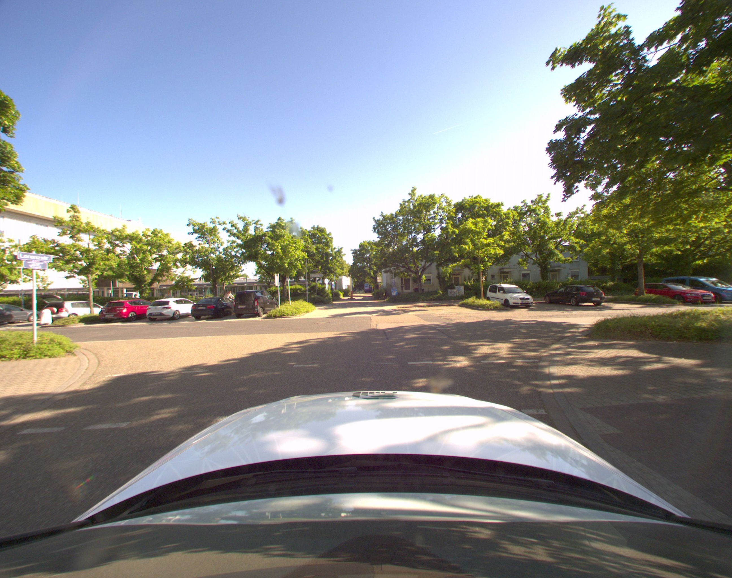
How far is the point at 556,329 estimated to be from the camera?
8947 millimetres

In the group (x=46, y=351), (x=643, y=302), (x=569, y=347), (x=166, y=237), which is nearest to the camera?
(x=569, y=347)

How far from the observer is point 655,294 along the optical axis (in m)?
20.0

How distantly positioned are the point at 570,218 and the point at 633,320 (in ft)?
67.7

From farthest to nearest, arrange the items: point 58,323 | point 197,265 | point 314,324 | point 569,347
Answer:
point 197,265 > point 58,323 > point 314,324 > point 569,347

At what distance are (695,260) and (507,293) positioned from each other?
1023 inches

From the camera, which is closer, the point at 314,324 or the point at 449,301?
the point at 314,324

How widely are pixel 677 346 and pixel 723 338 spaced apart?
1375 mm

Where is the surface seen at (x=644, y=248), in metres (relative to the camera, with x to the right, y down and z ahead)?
(19.19, -2.68, 19.20)

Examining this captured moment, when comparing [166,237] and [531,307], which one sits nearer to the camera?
[531,307]

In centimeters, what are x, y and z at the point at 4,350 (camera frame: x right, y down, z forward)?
(-933, 160, 697)

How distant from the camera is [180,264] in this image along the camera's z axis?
25962mm

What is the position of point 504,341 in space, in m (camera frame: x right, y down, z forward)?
(3.57, 1.44, 7.31)

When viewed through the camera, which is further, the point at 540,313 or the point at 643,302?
the point at 643,302

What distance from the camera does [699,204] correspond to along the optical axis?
10210mm

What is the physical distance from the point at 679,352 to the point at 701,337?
1.82m

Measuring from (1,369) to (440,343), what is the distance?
9.97 m

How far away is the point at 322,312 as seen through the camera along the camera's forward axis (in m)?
19.2

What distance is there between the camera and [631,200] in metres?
9.54

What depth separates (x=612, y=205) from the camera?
1186cm

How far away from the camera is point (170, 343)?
887 cm

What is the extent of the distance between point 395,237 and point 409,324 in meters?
16.7

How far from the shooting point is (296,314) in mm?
17847
